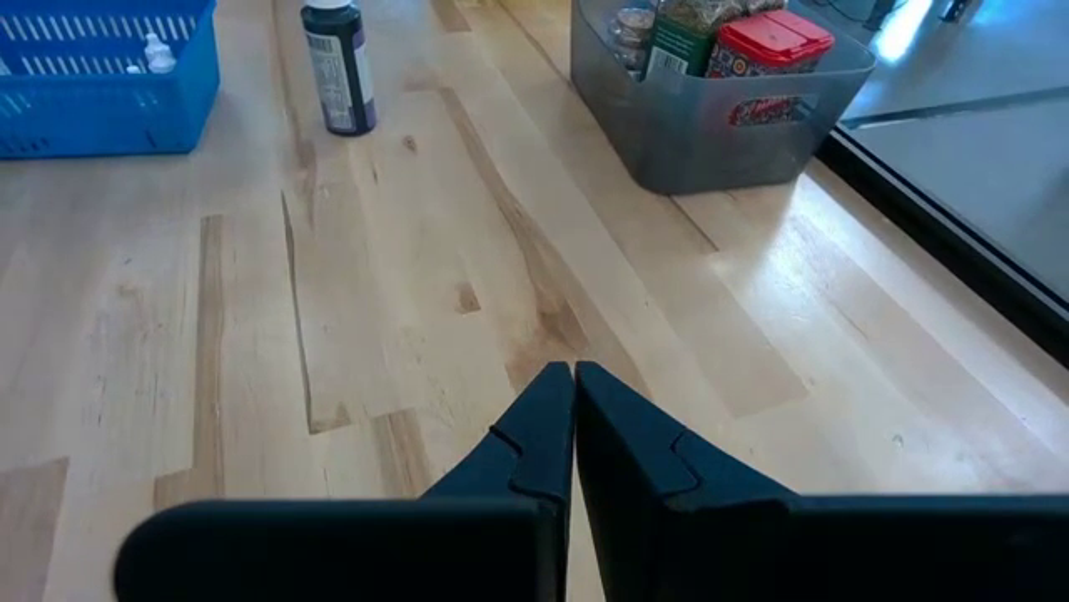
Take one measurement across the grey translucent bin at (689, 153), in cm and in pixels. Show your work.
True size ≈ 18.2 cm
Edges: (581, 96), (850, 99)
Size in the image = √((850 − 581)² + (99 − 96)²) = 269 px
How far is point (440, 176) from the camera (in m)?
0.35
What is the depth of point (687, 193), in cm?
35.0
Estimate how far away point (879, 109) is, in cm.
223.4
